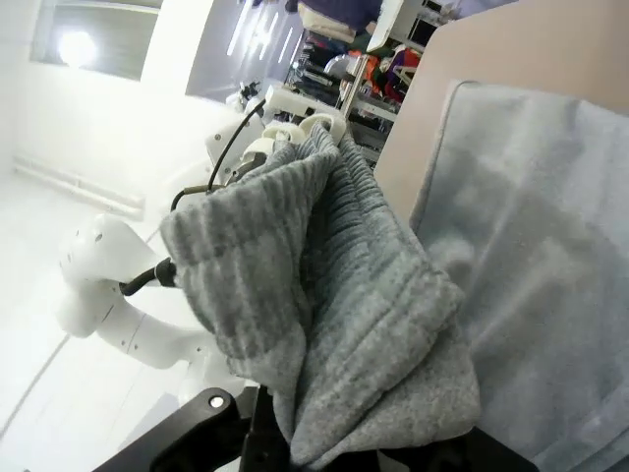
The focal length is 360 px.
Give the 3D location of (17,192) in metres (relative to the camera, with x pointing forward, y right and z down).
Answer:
(3.793, -4.281, -0.759)

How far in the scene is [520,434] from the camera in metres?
0.15

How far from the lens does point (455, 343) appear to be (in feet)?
0.29

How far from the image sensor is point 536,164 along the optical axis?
21.3cm

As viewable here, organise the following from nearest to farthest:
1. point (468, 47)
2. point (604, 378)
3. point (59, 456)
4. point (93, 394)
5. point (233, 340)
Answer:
point (233, 340) → point (604, 378) → point (468, 47) → point (59, 456) → point (93, 394)

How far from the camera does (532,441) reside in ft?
0.46

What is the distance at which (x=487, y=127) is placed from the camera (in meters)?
0.24

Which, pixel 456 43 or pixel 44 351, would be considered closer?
pixel 456 43

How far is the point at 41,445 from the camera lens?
6.421 ft

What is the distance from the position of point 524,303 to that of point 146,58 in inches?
174.83

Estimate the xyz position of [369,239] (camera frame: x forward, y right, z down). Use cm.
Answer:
(11.1, 1.7, -0.2)

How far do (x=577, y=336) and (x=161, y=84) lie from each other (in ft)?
14.44

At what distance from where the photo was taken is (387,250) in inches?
4.07

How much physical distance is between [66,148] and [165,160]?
1.59 metres

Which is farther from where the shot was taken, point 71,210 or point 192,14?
point 71,210

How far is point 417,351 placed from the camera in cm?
8.3

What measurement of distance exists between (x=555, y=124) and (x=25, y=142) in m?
5.87

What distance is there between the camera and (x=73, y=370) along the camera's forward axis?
2.62 meters

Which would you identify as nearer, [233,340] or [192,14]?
[233,340]

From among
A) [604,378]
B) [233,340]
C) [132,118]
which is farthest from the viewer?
[132,118]

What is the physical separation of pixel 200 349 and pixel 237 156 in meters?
0.56

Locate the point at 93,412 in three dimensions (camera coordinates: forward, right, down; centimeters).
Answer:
(243.3, -192.2, 145.3)

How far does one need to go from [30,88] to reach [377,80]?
14.909ft
